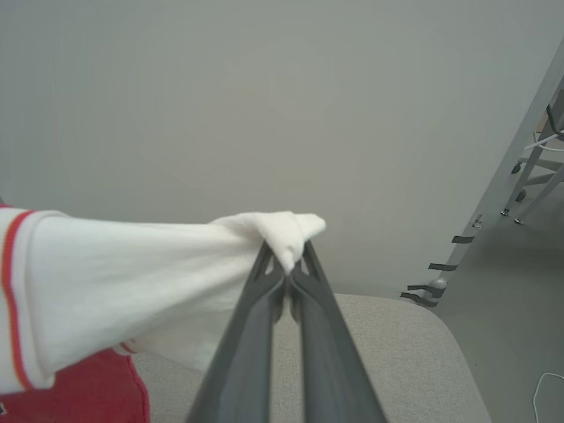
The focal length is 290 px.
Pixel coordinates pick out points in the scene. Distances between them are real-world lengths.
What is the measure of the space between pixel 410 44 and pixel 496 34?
122mm

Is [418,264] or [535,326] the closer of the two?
[418,264]

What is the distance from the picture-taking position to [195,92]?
1.699ft

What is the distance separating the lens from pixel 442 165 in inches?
21.86

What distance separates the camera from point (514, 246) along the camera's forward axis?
1.323 metres

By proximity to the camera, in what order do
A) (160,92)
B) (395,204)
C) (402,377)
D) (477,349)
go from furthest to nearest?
(477,349) > (395,204) > (160,92) > (402,377)

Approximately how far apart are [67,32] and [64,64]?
0.214ft

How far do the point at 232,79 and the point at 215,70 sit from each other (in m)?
0.032

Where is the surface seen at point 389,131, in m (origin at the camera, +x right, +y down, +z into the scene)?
(0.197, -0.145, 0.526)

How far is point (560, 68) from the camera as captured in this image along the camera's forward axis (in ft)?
1.397

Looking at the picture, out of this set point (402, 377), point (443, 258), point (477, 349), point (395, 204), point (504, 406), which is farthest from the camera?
point (477, 349)

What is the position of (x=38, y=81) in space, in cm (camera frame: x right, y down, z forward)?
(-47.9, -25.6, 53.9)

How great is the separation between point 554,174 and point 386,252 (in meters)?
1.474

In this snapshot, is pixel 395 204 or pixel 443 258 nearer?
pixel 395 204

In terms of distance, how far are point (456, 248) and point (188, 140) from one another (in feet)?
2.131

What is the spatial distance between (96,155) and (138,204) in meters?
0.143

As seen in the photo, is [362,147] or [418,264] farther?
[418,264]

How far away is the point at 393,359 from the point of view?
43.4 centimetres

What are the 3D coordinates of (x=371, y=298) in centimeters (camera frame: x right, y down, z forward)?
(16.3, 16.0, 53.2)

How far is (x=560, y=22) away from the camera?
39.3 cm

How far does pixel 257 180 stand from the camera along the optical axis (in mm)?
621

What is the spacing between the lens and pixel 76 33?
471 millimetres

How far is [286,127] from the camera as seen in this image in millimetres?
541
